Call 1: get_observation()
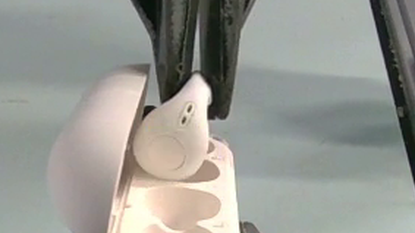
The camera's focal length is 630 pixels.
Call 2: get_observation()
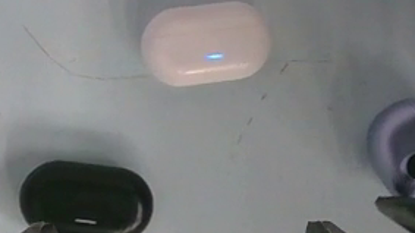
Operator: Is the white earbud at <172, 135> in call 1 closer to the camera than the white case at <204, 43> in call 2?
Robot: Yes.
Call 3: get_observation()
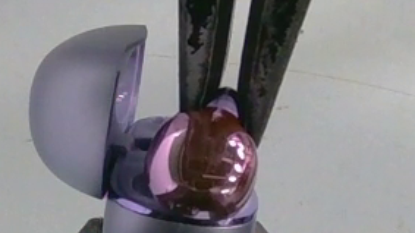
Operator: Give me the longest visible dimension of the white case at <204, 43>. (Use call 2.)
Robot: 67 mm.
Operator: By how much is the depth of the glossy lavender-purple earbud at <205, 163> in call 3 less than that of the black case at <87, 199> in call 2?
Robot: 210 mm.
